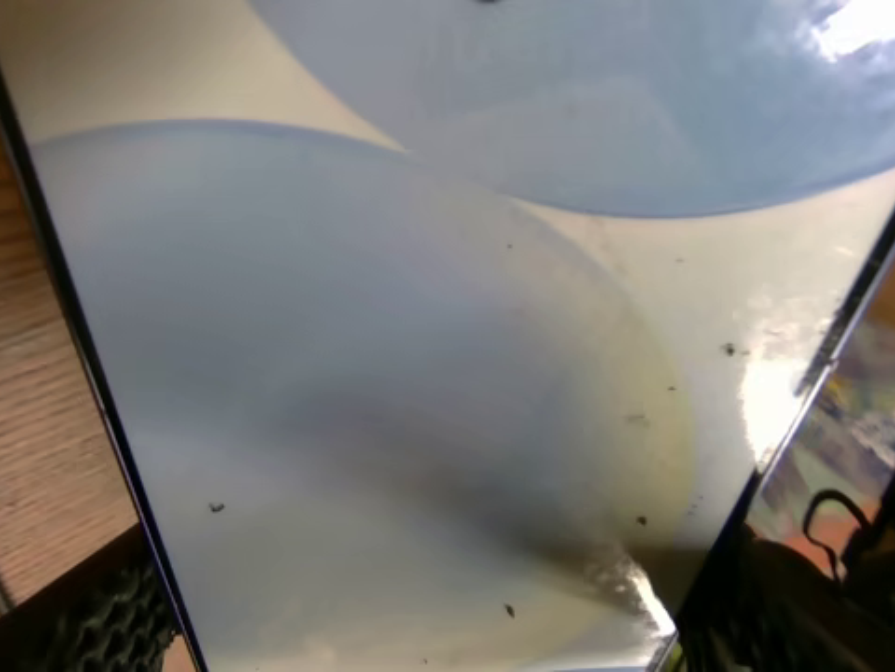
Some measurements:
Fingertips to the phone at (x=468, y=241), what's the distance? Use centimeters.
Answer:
About 6.2 cm
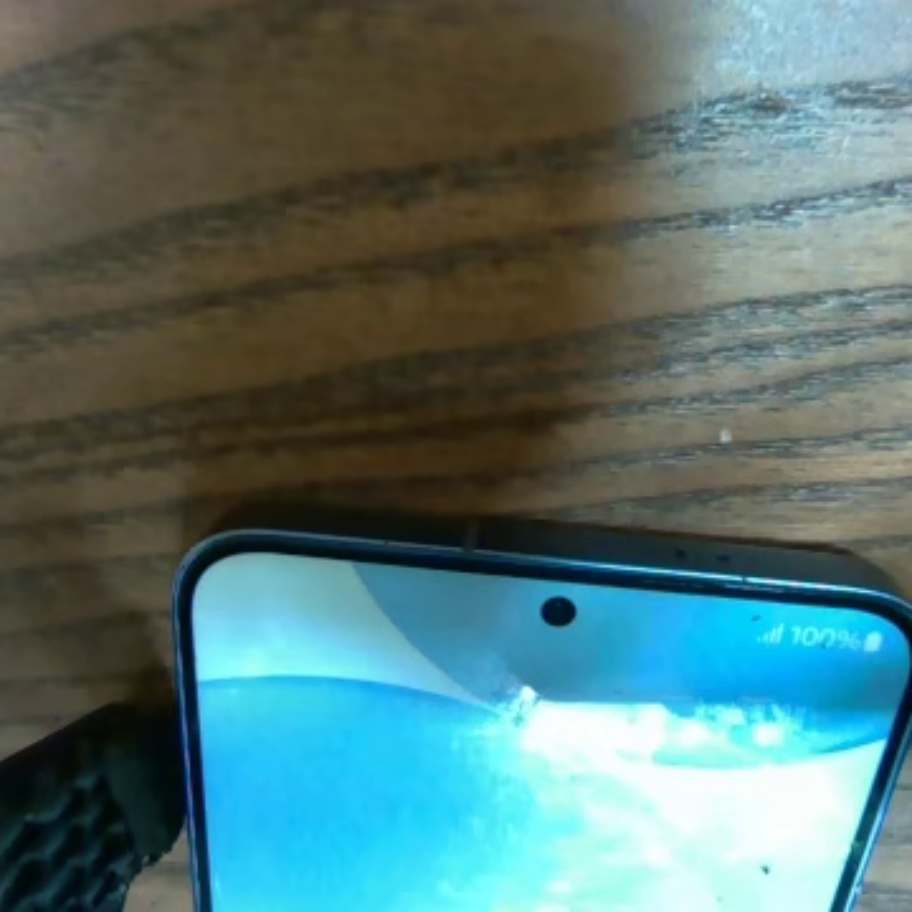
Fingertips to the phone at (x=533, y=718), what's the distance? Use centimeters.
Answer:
About 1.0 cm
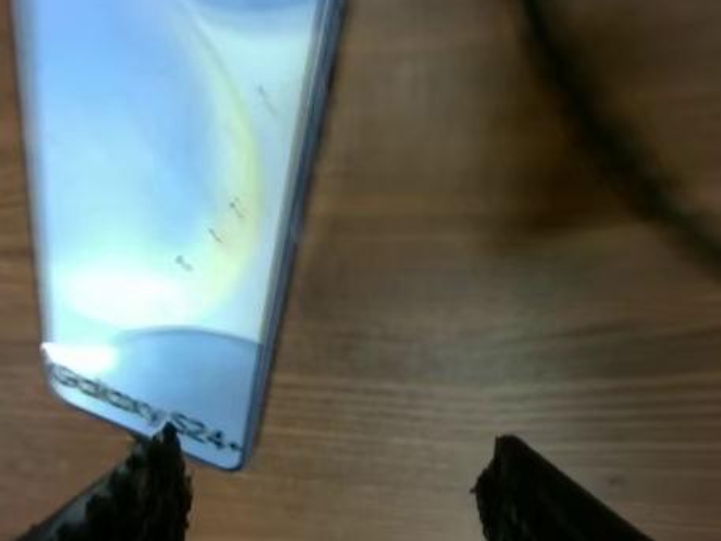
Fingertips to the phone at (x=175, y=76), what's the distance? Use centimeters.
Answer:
About 8.6 cm
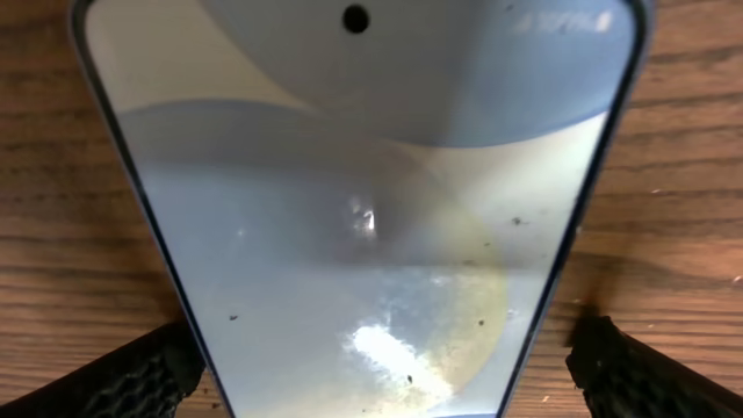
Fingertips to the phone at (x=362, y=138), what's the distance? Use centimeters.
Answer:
About 5.5 cm
